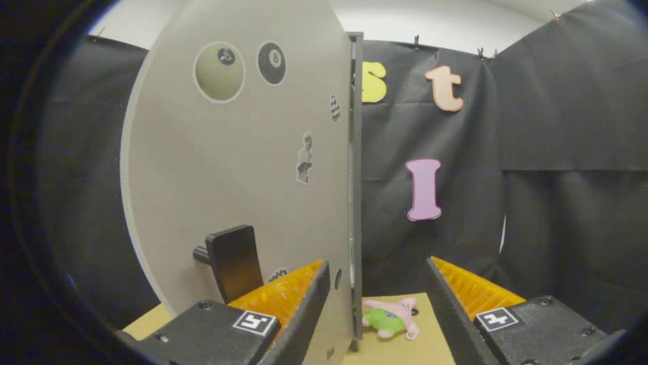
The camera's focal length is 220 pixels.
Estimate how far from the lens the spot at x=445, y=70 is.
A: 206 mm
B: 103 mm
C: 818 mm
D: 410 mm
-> C: 818 mm
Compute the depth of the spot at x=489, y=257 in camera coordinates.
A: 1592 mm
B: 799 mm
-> B: 799 mm
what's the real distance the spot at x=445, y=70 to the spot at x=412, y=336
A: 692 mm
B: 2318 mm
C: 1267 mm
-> C: 1267 mm
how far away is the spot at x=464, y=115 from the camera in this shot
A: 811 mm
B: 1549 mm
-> A: 811 mm
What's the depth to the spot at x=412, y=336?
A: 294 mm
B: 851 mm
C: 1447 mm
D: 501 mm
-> D: 501 mm
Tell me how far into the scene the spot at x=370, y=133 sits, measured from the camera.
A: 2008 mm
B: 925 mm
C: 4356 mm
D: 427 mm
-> B: 925 mm
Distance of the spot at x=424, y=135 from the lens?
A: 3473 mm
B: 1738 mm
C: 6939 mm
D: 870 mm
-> D: 870 mm
